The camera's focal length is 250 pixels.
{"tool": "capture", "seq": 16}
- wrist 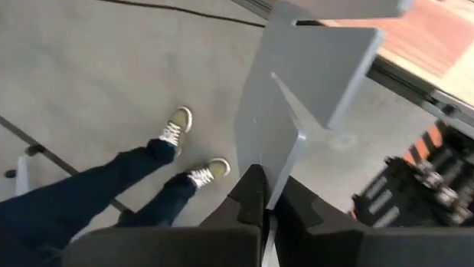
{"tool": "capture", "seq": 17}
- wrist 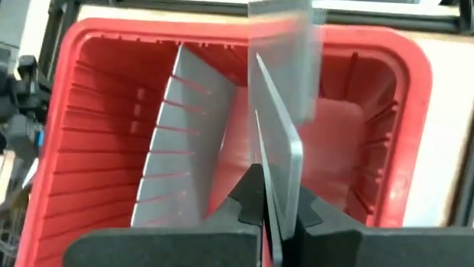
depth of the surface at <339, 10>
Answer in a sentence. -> From where the picture was taken, the surface at <339, 10> is about 401 mm away.
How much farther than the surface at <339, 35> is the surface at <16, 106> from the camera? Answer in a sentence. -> Taking the surface at <339, 35> as the reference, the surface at <16, 106> is farther away by 106 mm.
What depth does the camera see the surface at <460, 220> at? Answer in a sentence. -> The surface at <460, 220> is at a depth of 339 mm.
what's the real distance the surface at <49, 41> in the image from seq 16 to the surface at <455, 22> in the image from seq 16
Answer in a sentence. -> A straight line from the surface at <49, 41> in the image from seq 16 to the surface at <455, 22> in the image from seq 16 would be 1695 mm long.
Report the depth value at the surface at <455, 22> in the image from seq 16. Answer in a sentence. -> The surface at <455, 22> in the image from seq 16 appears at a camera distance of 197 mm.
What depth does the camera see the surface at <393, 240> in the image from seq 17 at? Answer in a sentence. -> The surface at <393, 240> in the image from seq 17 is at a depth of 34 mm.
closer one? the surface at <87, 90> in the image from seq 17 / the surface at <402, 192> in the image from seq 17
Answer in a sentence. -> Of the surface at <402, 192> in the image from seq 17 and the surface at <87, 90> in the image from seq 17, the one nearer the lens is the surface at <402, 192> in the image from seq 17.
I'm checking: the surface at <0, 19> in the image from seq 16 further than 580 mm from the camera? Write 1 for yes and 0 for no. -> 1
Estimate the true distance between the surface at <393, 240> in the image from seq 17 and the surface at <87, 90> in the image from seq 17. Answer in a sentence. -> The 3D distance between the surface at <393, 240> in the image from seq 17 and the surface at <87, 90> in the image from seq 17 comes to 387 mm.
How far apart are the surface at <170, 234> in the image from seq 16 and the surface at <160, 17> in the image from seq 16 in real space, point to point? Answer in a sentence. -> The direct distance between the surface at <170, 234> in the image from seq 16 and the surface at <160, 17> in the image from seq 16 works out to 1218 mm.
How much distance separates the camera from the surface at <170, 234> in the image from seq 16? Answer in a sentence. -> The camera is separated from the surface at <170, 234> in the image from seq 16 by 35 mm.
